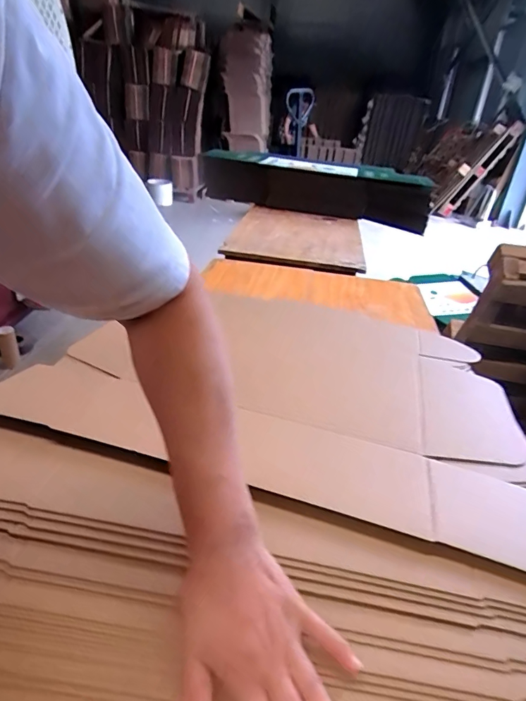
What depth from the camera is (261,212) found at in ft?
5.574

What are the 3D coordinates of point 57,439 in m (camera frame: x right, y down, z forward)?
(-0.232, 0.100, 0.491)

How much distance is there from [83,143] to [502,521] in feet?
1.751

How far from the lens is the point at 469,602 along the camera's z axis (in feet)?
1.228

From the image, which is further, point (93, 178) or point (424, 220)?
point (424, 220)

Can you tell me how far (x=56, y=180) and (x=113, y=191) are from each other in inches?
1.85

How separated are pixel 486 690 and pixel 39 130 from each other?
476mm

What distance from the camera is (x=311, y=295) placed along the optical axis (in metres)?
1.161

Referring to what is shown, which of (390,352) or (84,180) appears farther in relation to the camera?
(390,352)

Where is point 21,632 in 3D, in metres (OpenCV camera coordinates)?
(-0.189, 0.220, 0.340)

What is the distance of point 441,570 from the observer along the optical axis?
39.5 cm

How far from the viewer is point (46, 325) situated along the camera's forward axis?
6.808 feet

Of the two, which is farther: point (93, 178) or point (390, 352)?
point (390, 352)

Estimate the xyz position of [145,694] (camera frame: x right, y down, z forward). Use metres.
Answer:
(-0.085, 0.249, 0.315)

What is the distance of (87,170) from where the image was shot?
249mm

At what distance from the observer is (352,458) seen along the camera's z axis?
0.541m

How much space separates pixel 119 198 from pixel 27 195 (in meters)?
0.065

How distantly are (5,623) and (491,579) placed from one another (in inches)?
16.24

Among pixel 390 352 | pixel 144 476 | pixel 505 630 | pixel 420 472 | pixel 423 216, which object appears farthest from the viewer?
pixel 423 216

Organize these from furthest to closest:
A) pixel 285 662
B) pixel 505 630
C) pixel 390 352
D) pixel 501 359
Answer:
pixel 501 359 → pixel 390 352 → pixel 505 630 → pixel 285 662

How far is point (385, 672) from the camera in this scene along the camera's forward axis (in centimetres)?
33.5

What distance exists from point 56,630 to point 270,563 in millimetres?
175

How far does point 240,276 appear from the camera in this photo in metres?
1.214
